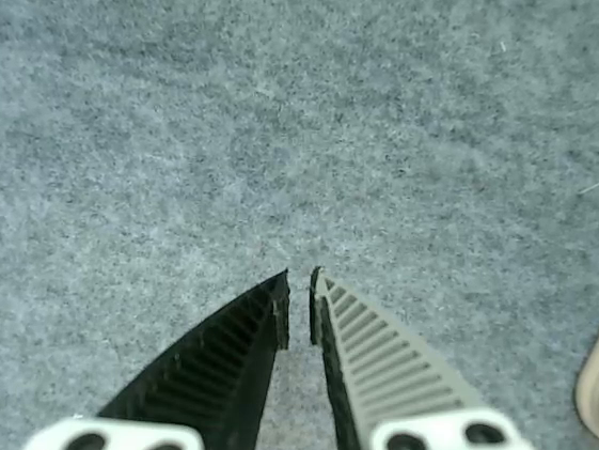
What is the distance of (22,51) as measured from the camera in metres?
0.141

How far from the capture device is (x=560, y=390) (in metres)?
0.149

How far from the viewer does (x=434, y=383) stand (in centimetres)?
8.6

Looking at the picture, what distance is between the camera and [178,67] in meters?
0.138

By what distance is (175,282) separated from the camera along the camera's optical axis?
15.2 cm

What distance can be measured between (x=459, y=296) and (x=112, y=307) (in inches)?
4.26

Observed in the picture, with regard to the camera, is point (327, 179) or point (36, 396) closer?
point (327, 179)

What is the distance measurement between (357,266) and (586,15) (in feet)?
0.302

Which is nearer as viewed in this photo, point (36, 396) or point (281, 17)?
point (281, 17)

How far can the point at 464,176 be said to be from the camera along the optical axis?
5.41 inches

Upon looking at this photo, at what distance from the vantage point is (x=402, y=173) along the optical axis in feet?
0.455

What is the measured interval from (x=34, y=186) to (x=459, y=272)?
0.131 m

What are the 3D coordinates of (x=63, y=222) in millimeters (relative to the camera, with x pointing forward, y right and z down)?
(151, -73, -1)

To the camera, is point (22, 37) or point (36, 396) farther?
point (36, 396)

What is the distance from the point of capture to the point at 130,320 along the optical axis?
0.511 ft

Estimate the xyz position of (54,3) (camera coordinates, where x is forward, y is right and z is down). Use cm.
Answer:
(13.7, -7.0, -6.3)

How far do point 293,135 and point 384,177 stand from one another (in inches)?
1.16

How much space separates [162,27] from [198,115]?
26 mm

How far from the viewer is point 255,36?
134 mm

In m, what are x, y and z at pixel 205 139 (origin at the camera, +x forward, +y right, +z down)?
(0.142, -0.028, -0.025)

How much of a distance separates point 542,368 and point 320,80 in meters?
0.109
